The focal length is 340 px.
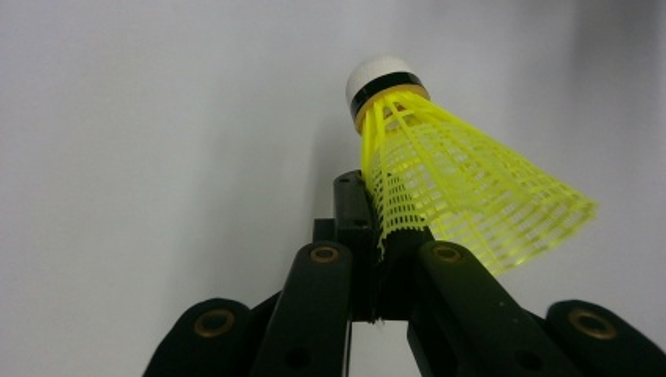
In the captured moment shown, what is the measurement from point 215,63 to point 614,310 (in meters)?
0.240

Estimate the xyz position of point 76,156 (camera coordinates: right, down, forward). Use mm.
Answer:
(-150, -19, 198)

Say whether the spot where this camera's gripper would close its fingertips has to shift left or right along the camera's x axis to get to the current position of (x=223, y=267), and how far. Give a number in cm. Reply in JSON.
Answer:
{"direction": "left", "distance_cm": 6.6}

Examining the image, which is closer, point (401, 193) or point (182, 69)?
point (401, 193)

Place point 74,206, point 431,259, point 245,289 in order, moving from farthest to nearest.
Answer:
point 74,206 > point 245,289 > point 431,259

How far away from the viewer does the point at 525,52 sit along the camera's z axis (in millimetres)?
183

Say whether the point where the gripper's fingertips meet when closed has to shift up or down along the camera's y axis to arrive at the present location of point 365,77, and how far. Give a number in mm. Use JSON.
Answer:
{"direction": "up", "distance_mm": 38}

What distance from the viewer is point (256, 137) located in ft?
0.618

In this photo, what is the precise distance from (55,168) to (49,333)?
91mm

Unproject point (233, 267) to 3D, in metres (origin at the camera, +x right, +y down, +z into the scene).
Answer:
(-0.050, 0.041, 0.173)

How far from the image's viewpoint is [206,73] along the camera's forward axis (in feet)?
0.659

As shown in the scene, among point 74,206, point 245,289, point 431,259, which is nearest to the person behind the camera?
point 431,259

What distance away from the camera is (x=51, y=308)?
17.8 centimetres

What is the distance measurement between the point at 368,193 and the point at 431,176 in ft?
0.066

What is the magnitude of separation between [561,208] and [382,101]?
0.049 m

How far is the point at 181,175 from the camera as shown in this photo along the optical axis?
0.616ft

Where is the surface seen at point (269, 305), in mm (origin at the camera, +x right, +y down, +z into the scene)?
(-12, 23, 67)

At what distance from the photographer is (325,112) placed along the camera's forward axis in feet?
0.615

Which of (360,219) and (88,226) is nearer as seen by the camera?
(360,219)

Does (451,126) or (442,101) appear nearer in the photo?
(451,126)

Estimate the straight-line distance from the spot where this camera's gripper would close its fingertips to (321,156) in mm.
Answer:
75

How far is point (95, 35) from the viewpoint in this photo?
0.216 metres

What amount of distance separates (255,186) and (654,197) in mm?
195

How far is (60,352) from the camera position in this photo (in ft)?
0.566

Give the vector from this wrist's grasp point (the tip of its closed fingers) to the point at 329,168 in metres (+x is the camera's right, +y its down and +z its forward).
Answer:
(-0.012, -0.017, 0.067)

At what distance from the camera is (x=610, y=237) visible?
15.8 centimetres
